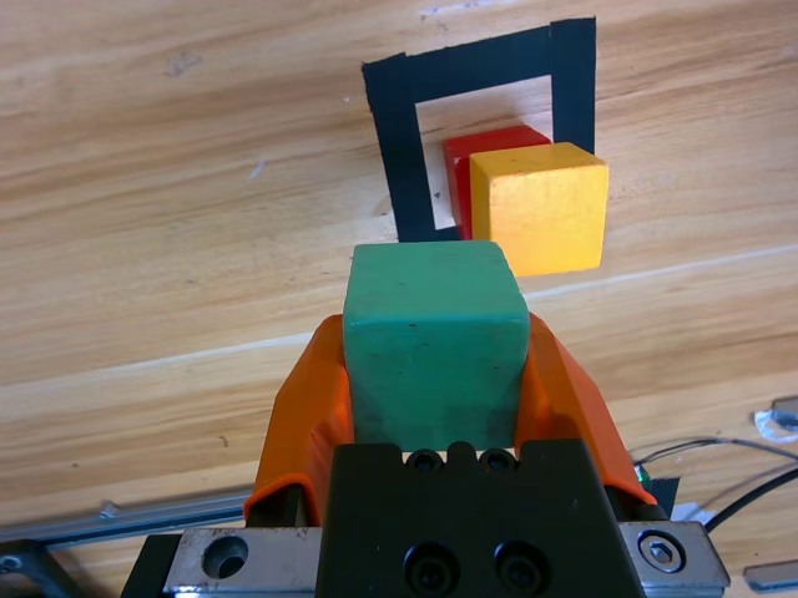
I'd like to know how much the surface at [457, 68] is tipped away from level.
approx. 0°
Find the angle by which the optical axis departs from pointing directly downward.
approx. 29°
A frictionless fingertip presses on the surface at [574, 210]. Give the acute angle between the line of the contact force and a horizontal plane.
approx. 89°
